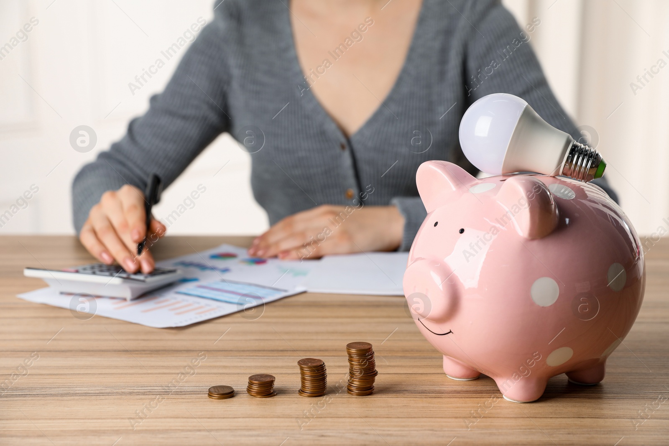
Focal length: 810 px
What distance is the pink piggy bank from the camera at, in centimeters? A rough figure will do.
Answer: Estimated at 57 cm.
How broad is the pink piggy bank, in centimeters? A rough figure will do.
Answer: The pink piggy bank: about 17 cm.
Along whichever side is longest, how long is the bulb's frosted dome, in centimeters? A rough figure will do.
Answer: 6 cm.
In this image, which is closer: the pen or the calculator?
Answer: It's the calculator.
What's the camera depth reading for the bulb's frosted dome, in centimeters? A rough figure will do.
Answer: 60 cm, roughly.
